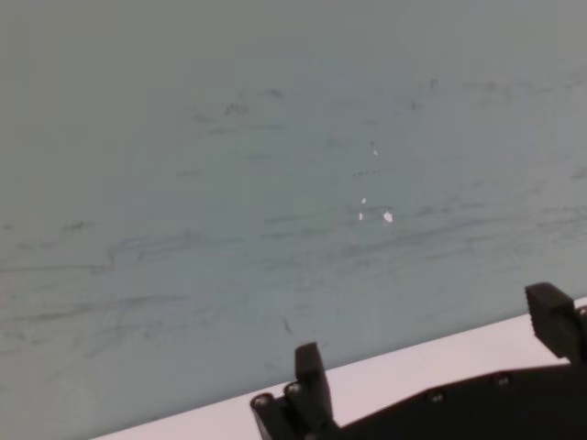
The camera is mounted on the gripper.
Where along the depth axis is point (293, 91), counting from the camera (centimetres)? 43.7 centimetres
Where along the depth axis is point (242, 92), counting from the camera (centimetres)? 42.3 centimetres
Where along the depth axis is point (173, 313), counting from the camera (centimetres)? 43.3 centimetres
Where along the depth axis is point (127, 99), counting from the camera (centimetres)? 39.7 centimetres
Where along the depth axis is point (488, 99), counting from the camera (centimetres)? 49.8 centimetres
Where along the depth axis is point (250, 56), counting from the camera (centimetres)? 42.1 centimetres
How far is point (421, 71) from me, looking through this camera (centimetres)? 47.1 centimetres
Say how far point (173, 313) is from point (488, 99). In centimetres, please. 33.1 centimetres
